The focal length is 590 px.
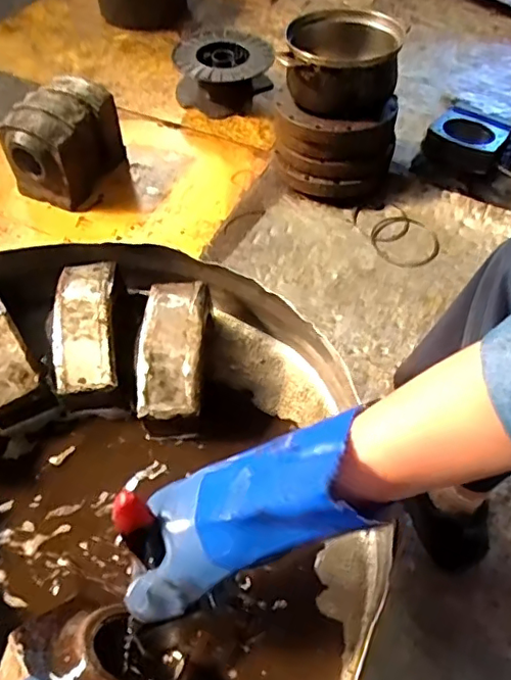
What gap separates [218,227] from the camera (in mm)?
1162

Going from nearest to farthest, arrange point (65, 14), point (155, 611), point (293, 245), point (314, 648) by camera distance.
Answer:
point (155, 611) < point (314, 648) < point (293, 245) < point (65, 14)

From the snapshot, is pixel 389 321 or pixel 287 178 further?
pixel 287 178

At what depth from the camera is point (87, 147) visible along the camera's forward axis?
1.185 meters

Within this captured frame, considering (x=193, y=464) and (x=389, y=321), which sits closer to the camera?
(x=193, y=464)

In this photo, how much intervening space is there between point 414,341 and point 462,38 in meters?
0.777

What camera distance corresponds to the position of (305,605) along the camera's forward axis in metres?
0.483

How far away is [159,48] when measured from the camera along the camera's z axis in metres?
1.499

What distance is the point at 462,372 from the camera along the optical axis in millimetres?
331

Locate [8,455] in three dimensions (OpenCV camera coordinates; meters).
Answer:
(-0.234, 0.110, 0.562)

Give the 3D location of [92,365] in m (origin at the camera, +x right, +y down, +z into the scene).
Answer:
(-0.155, 0.024, 0.562)

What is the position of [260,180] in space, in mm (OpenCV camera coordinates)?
(9, -313, 1160)

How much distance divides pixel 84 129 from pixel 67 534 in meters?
0.881

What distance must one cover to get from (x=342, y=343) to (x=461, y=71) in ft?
2.426

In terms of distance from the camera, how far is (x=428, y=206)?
1.082 meters

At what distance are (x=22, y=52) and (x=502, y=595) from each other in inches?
63.88

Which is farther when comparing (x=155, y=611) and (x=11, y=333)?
(x=11, y=333)

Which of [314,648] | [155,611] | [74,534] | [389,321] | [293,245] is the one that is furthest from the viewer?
[293,245]

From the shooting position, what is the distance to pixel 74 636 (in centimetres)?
44.3

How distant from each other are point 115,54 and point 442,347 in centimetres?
125.4

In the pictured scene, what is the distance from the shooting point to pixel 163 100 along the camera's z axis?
1.359 meters

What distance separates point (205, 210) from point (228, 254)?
158 mm

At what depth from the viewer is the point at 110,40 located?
1551mm
